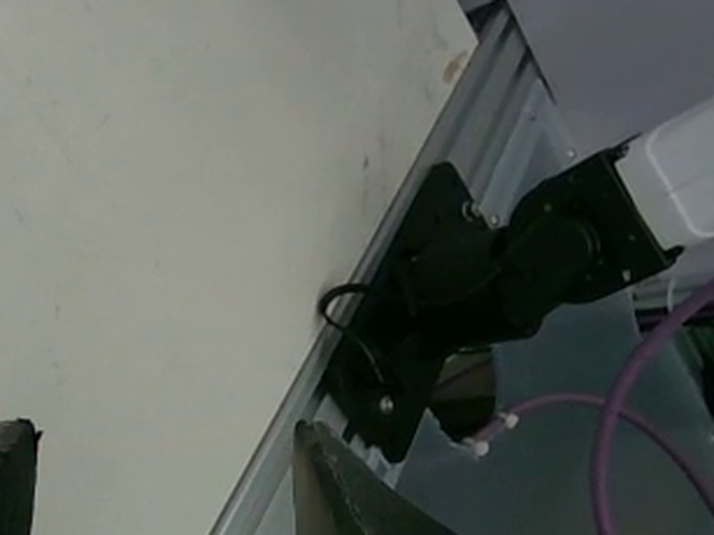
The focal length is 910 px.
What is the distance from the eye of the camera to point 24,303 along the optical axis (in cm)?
33.3

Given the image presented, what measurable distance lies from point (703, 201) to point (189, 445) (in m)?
0.249

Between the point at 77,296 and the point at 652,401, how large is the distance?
607 mm

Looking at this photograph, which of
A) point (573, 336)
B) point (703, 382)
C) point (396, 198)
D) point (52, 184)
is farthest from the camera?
point (703, 382)

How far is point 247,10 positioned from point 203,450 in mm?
231

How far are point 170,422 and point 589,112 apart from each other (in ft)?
1.666

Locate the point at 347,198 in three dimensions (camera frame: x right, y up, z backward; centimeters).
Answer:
(-0.7, 3.9, -52.2)

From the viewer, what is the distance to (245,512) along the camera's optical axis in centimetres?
40.8

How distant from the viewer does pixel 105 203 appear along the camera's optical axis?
37.5cm

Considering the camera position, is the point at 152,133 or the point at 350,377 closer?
the point at 152,133

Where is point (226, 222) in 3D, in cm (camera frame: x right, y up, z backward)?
(-6.4, 2.2, -43.6)

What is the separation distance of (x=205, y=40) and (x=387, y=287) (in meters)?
0.168

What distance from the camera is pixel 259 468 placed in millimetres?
421

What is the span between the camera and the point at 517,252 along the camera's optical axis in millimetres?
459

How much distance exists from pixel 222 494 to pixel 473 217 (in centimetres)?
27.7

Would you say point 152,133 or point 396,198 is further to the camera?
point 396,198

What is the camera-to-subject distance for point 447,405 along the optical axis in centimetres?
56.0

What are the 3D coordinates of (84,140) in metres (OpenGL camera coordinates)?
(-0.115, 0.054, -0.371)

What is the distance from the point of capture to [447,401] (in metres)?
0.561

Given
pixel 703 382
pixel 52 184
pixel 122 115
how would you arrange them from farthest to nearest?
pixel 703 382
pixel 122 115
pixel 52 184

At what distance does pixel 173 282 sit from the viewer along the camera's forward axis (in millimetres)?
399

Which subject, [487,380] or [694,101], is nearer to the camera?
[487,380]

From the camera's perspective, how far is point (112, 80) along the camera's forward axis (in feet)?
1.280
